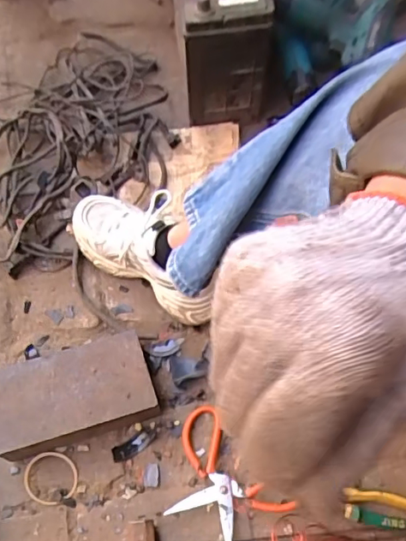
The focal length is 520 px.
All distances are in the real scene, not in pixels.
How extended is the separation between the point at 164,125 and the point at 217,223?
1.371 ft

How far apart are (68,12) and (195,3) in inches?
11.94

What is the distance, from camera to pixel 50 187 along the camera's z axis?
32.04 inches

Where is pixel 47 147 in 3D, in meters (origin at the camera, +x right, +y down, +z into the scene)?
(-0.238, -0.175, 0.827)

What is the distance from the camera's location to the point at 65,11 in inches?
36.74

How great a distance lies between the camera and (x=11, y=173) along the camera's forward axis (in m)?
0.82

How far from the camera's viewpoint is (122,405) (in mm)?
650

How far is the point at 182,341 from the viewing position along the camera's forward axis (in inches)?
29.44

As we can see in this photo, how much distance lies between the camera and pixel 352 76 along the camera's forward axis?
40.2 cm

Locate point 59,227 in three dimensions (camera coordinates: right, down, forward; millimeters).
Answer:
(-219, -56, 804)

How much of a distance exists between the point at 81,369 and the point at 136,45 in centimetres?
54.7

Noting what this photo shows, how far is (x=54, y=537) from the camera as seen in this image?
62.3cm

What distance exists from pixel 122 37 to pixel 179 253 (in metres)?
0.53

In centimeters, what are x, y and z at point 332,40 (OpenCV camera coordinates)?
(20.5, -35.1, 92.1)

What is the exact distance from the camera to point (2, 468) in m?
0.66

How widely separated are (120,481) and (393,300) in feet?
1.93

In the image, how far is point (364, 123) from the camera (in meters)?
0.30
